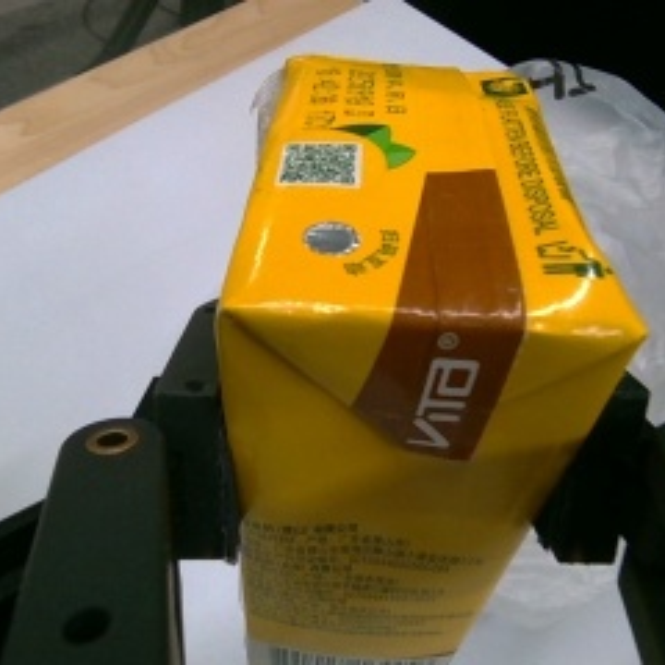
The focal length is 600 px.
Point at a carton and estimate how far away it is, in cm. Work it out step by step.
Location: (414, 361)
Opposite edges: (220, 361), (630, 355)
Size in pixels = √((630 - 220)² + (361 - 355)²) = 410 px
Real size ≈ 4.3 cm
Distance = focal length · real size / size in pixels = 600 · 4.3 / 410 = 6.3 cm
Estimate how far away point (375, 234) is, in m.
0.069
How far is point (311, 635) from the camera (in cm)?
10.5
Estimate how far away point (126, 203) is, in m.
0.338
